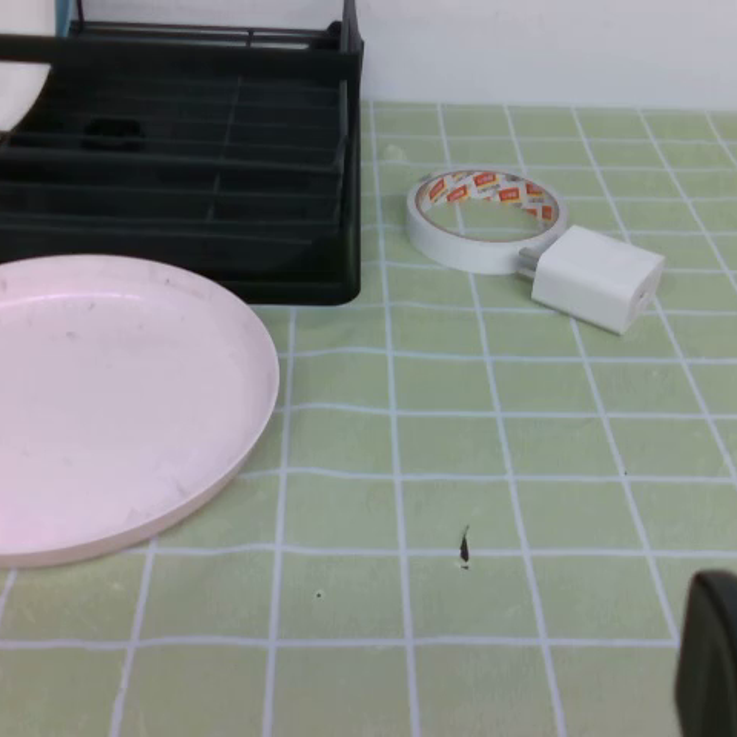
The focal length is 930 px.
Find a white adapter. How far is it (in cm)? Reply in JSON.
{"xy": [596, 278], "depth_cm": 45.9}
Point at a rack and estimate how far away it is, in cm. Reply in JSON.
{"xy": [201, 171], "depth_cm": 50.9}
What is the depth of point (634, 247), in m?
0.478
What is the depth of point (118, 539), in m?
0.347
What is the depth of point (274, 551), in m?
0.352
